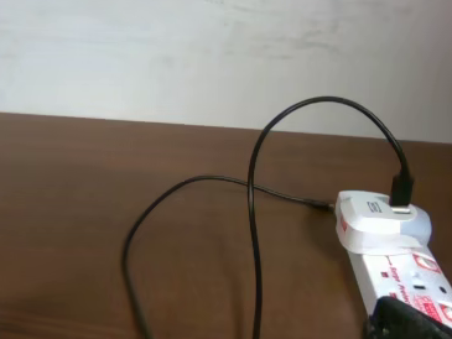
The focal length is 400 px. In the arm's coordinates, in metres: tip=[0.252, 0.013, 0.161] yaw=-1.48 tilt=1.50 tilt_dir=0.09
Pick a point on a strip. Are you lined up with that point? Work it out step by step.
Strip: pixel (408, 291)
Where the gripper would land, going straight down: below the image
Error right in the image ≈ 0.172 m
Error up in the image ≈ 0.155 m
Image right, in the arm's axes = (cos(yaw), sin(yaw)) = (cos(-1.48), sin(-1.48)) = (0.091, -0.996)
Image up, in the arm's axes = (-sin(yaw), cos(yaw)) = (0.996, 0.091)
Move = error right · image right + error up · image up = 0.172 · (0.091, -0.996) + 0.155 · (0.996, 0.091) = (0.170, -0.157) m
Target = tip + move = (0.252, 0.013) + (0.170, -0.157) = (0.422, -0.144) m
Distance to move = √(0.170² + (-0.157)²) = 0.231 m
Lined up (within 0.02 m)? 0.231 ≥ 0.02, so no
